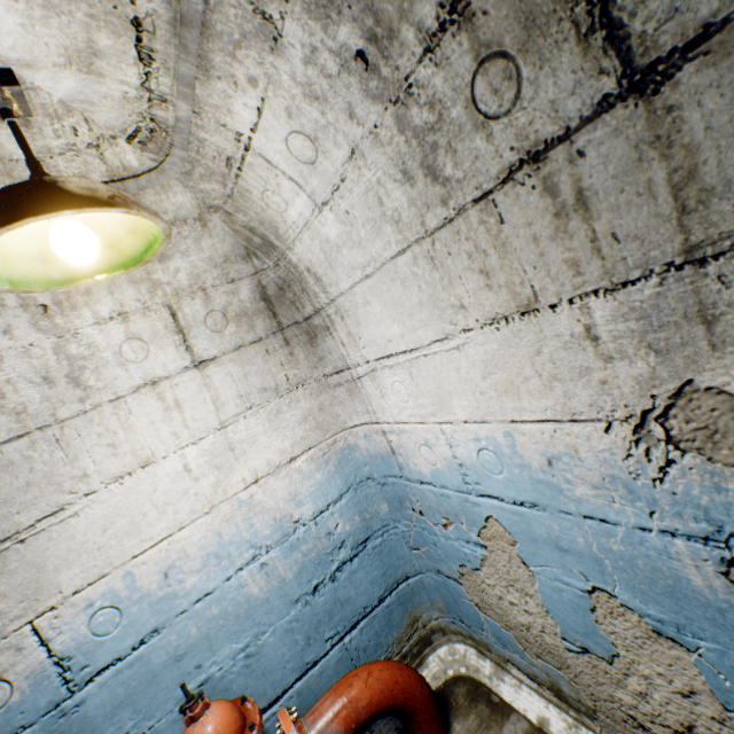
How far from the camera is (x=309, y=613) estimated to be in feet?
6.34

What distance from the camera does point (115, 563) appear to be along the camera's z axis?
5.16 ft

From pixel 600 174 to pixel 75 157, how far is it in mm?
1578

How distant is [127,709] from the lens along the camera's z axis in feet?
5.00

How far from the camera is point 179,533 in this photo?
1.70 m

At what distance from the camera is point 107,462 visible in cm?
161

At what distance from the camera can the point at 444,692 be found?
2.12m

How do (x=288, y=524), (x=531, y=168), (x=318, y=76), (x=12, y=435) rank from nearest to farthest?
(x=531, y=168) < (x=318, y=76) < (x=12, y=435) < (x=288, y=524)

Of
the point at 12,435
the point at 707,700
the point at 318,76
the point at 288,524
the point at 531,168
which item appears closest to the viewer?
the point at 531,168

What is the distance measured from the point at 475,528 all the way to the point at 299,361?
1.23 meters

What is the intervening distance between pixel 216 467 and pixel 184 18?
1657 mm

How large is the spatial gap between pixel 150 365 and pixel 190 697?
1.38m

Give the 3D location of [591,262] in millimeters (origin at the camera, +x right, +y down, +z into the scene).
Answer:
(509, -238, 833)

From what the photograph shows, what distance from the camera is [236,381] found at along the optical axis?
1911 mm

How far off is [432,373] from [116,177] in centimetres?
140

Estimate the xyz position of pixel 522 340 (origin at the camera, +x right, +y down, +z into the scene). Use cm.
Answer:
(45, -8, 106)

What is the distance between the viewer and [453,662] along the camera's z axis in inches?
86.0

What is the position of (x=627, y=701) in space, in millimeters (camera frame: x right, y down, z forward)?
(947, 1213, 1332)

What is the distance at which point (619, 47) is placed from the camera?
24.9 inches

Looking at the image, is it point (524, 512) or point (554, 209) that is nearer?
point (554, 209)

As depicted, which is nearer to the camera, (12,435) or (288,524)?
(12,435)

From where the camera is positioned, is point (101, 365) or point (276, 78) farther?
point (101, 365)

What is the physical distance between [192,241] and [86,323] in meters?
0.57
